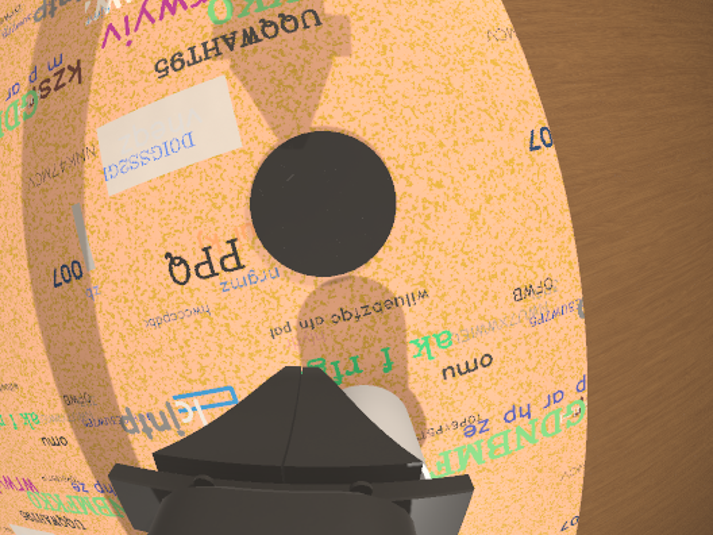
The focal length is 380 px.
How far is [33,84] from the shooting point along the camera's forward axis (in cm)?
21.1

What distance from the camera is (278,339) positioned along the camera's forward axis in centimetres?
25.1

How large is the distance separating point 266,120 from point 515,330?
22.8 centimetres

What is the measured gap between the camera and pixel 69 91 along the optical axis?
0.708ft

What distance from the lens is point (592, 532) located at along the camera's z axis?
1.397m

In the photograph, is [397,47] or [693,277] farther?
[693,277]

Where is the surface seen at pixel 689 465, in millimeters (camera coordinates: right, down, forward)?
(1975, 1163, 1404)

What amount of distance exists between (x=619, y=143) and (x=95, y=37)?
1.532m

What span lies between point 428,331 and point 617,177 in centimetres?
133.4

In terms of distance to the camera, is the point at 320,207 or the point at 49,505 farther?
the point at 49,505

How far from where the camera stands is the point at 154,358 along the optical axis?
248mm

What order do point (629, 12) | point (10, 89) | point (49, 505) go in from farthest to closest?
1. point (629, 12)
2. point (49, 505)
3. point (10, 89)

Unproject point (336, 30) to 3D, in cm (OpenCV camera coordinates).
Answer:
(-1.1, -16.2, 22.5)

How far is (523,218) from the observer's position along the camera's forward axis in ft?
0.818

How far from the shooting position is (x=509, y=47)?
0.232 m

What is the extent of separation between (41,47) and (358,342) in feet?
1.204

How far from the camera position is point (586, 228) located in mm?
1165

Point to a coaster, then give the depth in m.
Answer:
[323, 203], 0.237 m
